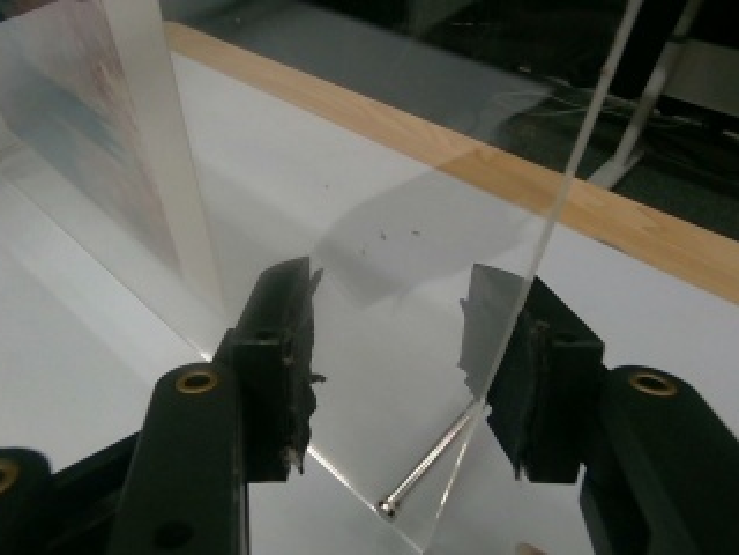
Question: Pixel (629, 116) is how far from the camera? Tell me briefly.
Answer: I'd estimate 1788mm.

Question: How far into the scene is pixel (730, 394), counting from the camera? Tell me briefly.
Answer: Around 224mm.

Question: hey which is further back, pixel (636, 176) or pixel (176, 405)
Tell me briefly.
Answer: I'd go with pixel (636, 176).

